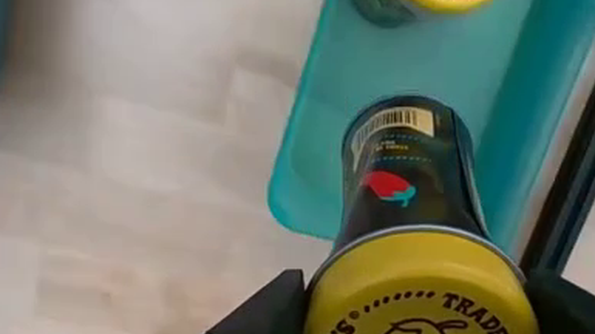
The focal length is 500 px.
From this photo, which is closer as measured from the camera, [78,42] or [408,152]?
[408,152]

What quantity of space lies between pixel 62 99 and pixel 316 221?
0.150m

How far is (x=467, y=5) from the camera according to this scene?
0.176 m

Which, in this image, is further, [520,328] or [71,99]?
[71,99]

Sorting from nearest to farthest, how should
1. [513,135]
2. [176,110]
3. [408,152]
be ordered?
[408,152] < [513,135] < [176,110]

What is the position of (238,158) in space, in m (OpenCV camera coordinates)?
(-0.032, -0.004, 0.299)

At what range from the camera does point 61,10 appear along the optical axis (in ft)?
0.915

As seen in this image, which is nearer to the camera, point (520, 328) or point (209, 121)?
point (520, 328)

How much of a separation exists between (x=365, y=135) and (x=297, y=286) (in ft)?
0.258

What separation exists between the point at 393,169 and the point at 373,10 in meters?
0.155

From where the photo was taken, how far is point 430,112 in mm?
169

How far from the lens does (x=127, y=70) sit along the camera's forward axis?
11.28 inches

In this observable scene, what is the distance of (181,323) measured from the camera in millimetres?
322

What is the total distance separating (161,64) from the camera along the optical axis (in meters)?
0.286

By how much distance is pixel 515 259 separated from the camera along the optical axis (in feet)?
1.025

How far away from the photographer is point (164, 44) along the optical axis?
28.4 centimetres

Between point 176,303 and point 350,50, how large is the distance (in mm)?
185

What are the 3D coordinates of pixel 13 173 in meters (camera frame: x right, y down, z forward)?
(-0.152, 0.005, 0.298)

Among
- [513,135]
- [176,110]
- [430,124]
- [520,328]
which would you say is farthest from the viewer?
[176,110]

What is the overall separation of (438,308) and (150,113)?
0.779ft

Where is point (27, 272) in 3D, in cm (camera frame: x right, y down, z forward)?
(-15.4, 6.2, 31.1)

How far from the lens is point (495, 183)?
0.902ft

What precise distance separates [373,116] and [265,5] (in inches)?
5.37
